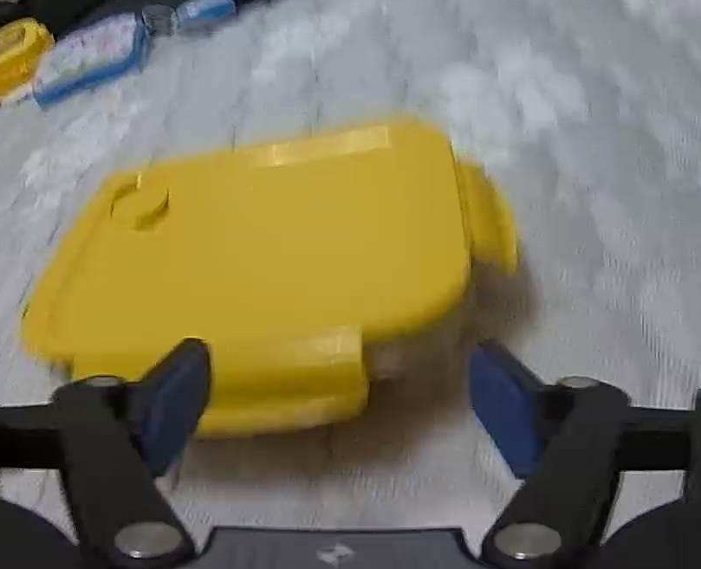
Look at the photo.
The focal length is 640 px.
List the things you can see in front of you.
I can see a yellow lidded container, a patterned case with a blue edge, another yellow item, a few partly visible things at the back, a pale quilted cloth and my gripper's fingers.
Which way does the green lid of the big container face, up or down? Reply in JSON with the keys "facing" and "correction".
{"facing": "up", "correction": "The lid is yellow, not green."}
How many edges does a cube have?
A cube has twelve edges.
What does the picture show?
A gripper with blue-padded fingers is close to a yellow container with clip-down flaps on a pale quilted surface, with a few other items in the background.
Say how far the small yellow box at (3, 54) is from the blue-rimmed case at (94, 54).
20.4cm
